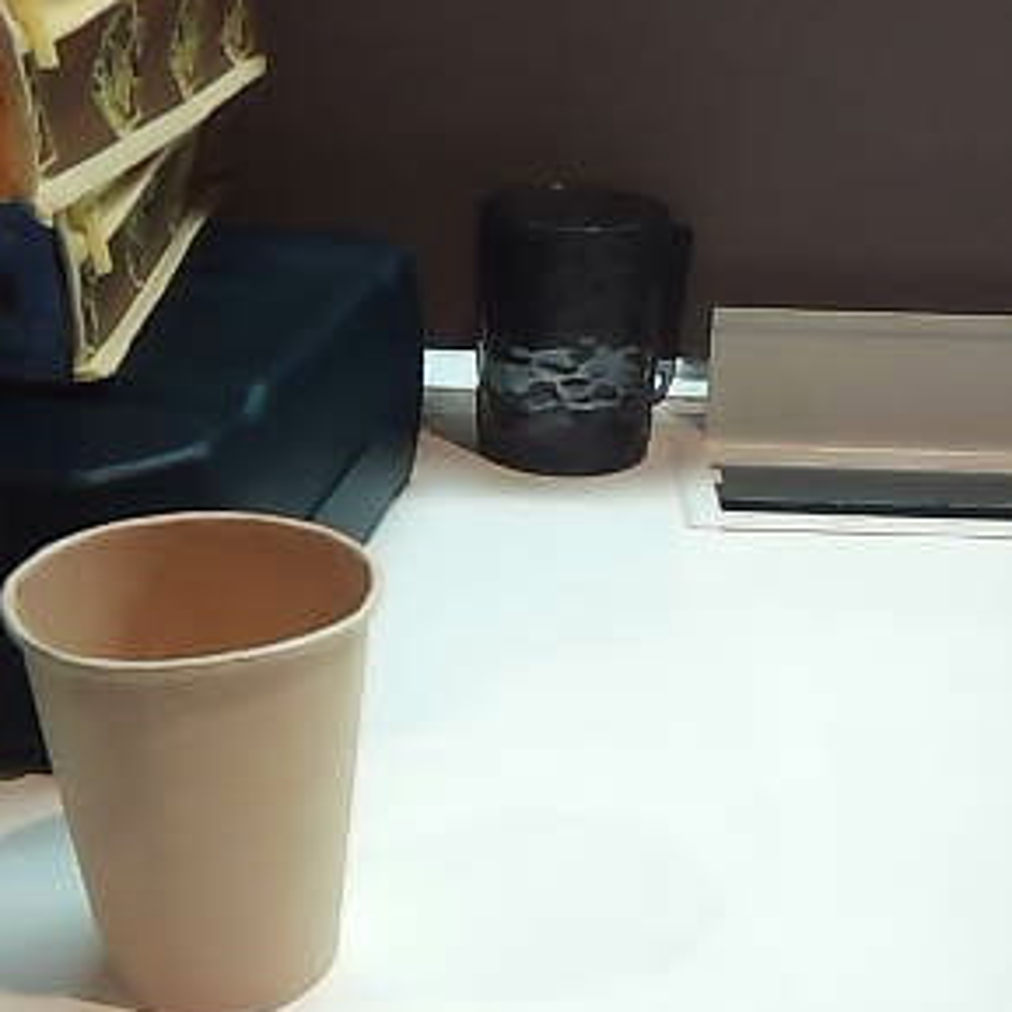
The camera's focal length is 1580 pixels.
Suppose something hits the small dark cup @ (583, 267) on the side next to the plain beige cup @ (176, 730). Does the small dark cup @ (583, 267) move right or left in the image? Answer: Right.
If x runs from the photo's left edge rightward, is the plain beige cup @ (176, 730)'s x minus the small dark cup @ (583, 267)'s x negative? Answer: Yes.
